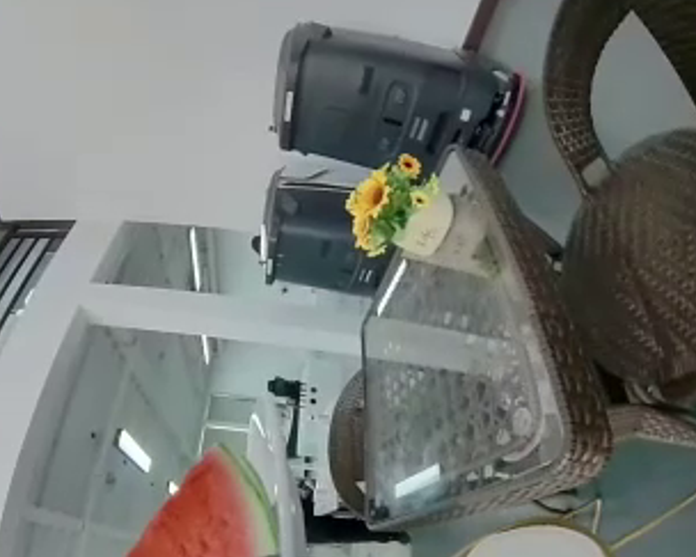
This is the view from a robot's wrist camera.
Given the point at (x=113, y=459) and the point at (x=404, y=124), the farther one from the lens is the point at (x=113, y=459).
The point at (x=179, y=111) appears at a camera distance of 2.02 meters.
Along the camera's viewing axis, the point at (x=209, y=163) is 2.29 meters out.
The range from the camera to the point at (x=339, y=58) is 1.36 meters.
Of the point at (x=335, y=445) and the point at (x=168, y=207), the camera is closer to the point at (x=335, y=445).
